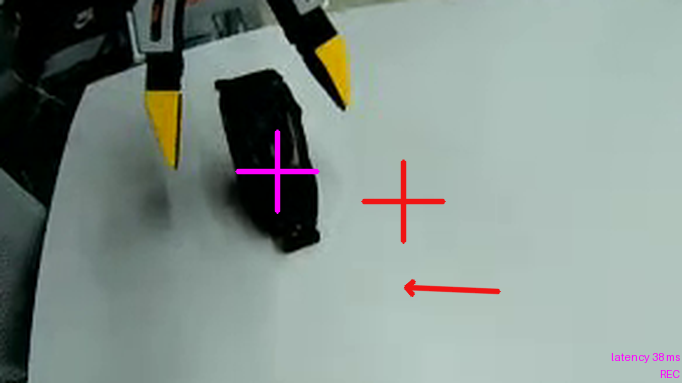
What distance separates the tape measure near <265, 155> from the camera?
11.0 in
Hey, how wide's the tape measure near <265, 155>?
1.9 in
